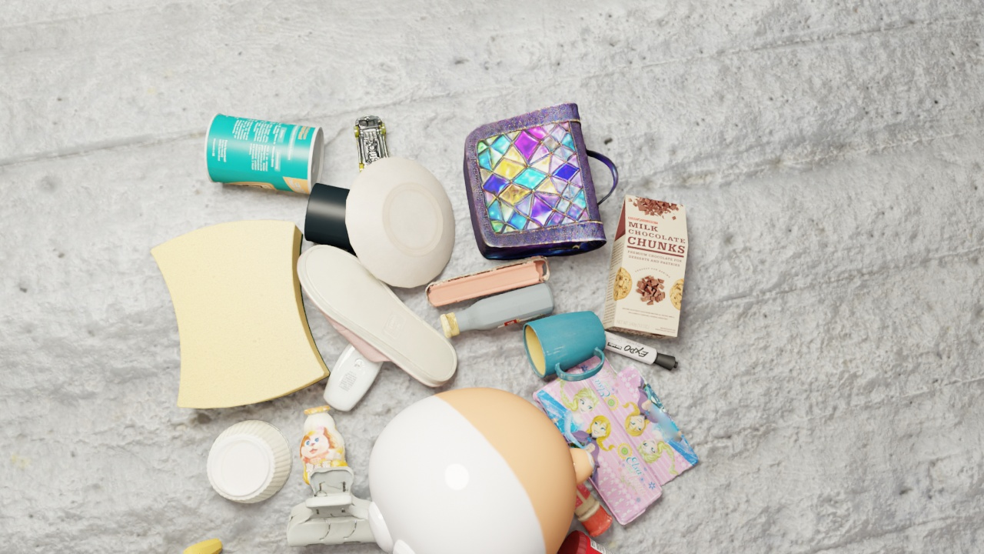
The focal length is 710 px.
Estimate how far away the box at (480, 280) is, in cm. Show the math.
Opposite edges: (427, 298), (549, 267)
Real size ≈ 18.4 cm
Size in the image = √((549 - 427)² + (298 - 267)²) = 126 px
Depth = focal length · real size / size in the image = 710 · 18.4 / 126 = 103.7 cm
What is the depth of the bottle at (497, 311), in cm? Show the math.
Opposite edges: (441, 325), (552, 296)
Real size ≈ 16.8 cm
Size in the image = √((552 - 441)² + (325 - 296)²) = 115 px
Depth = focal length · real size / size in the image = 710 · 16.8 / 115 = 103.7 cm
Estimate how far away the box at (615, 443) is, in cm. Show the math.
Opposite edges: (554, 378), (645, 510)
Real size ≈ 23.7 cm
Size in the image = √((645 - 554)² + (510 - 378)²) = 160 px
Depth = focal length · real size / size in the image = 710 · 23.7 / 160 = 105.2 cm
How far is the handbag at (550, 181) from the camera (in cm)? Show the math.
Opposite edges: (563, 103), (562, 255)
Real size ≈ 22.3 cm
Size in the image = √((563 - 562)² + (255 - 103)²) = 152 px
Depth = focal length · real size / size in the image = 710 · 22.3 / 152 = 104.2 cm
